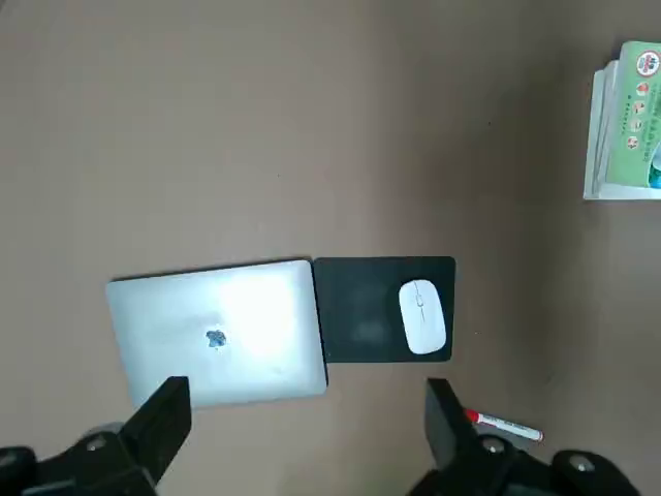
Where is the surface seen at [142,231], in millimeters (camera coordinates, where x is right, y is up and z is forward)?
(-276, 31, 579)

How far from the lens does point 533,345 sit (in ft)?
1.991

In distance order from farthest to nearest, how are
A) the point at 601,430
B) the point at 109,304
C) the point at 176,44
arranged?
1. the point at 601,430
2. the point at 109,304
3. the point at 176,44

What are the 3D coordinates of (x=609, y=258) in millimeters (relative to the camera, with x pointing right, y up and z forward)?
(407, -8, 583)

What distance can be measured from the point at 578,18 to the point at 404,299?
441 mm

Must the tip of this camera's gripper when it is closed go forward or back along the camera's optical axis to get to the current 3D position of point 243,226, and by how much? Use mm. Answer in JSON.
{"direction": "forward", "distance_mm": 421}

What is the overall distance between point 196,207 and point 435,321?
0.380 m

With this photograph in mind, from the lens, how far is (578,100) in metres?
0.544

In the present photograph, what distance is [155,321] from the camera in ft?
1.943

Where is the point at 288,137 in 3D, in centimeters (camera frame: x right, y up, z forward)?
(-6.0, 16.0, 55.5)

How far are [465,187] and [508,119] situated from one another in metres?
0.108

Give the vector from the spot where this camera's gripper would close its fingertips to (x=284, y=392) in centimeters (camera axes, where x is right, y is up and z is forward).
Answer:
(-6.5, -16.2, 45.7)

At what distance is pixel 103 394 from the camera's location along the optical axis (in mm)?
625

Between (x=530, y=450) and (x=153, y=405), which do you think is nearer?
(x=153, y=405)

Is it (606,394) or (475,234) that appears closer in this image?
(475,234)

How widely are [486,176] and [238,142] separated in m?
0.352

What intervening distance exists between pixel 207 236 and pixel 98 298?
0.635 ft

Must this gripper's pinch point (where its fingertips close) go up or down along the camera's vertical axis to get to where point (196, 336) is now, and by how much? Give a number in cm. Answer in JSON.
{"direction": "down", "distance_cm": 7.3}

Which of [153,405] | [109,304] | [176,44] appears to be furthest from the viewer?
[109,304]

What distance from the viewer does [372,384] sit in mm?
620

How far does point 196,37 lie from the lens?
0.533 meters

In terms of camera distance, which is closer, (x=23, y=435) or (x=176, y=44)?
(x=176, y=44)

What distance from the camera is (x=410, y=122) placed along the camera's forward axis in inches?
21.68

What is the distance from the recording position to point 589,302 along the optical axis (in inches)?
23.41

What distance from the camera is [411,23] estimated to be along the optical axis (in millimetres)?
528

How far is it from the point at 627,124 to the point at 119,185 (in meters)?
0.686

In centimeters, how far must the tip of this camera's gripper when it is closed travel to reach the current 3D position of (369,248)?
43.4
